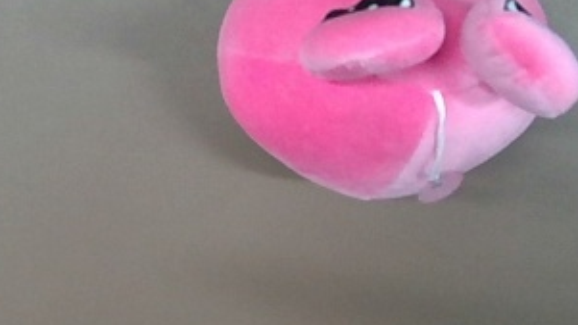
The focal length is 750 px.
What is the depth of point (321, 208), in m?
0.519
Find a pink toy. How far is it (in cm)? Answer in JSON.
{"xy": [386, 54], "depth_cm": 31.1}
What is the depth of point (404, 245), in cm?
52.4
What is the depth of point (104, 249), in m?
0.541
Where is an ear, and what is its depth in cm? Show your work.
Position in the image: (509, 49)
Edges: (467, 14), (573, 102)
Span in pixels = √((573 - 467)² + (102 - 14)²) = 138 px
Physical span ≈ 6.0 cm
Depth = focal length × physical span / span in pixels = 750 × 6.0 / 138 = 32.6 cm
